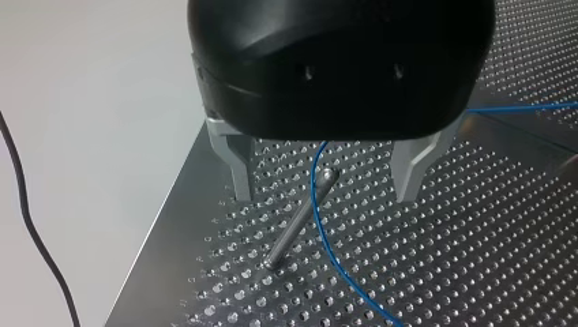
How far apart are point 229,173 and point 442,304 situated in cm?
25.1

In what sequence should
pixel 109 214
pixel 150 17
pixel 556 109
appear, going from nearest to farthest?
pixel 109 214
pixel 150 17
pixel 556 109

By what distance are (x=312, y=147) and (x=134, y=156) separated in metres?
0.191

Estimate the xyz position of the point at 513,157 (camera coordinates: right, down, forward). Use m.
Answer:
(0.300, -0.026, 0.569)

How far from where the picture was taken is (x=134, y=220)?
0.371 meters

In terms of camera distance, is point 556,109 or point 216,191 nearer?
point 216,191

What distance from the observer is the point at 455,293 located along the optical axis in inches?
16.80

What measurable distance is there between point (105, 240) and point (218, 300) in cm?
10.9

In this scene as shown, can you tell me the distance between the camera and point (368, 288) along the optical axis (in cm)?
40.1

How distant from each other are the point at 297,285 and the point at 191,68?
27.9 centimetres

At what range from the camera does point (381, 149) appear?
0.503 meters

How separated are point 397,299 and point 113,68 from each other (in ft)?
1.257

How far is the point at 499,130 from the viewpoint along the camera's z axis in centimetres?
59.2

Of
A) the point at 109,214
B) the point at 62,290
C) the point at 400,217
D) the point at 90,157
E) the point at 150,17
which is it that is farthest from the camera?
the point at 150,17

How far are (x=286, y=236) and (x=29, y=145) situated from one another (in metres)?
0.253

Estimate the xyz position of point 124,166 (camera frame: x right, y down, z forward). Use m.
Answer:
(-0.161, -0.009, 0.395)

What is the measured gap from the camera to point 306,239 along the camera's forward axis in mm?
409

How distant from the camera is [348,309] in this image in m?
0.389

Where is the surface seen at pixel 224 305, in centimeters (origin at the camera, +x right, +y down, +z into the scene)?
(-5.9, 11.0, 35.4)

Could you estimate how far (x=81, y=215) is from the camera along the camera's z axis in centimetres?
36.0

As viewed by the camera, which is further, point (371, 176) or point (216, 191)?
point (371, 176)

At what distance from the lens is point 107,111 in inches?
16.65

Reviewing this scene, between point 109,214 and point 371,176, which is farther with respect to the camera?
point 371,176
